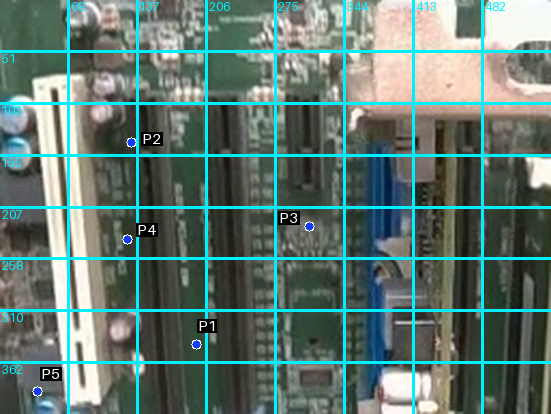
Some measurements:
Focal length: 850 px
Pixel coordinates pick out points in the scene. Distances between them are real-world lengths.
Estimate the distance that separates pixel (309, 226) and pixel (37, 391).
0.090 meters

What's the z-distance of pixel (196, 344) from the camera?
0.238 meters

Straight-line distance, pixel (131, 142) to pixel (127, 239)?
0.027 meters

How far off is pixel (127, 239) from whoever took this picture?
0.233 meters

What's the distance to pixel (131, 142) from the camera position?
0.223 meters

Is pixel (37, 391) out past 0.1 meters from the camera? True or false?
True

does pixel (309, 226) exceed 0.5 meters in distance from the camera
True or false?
False

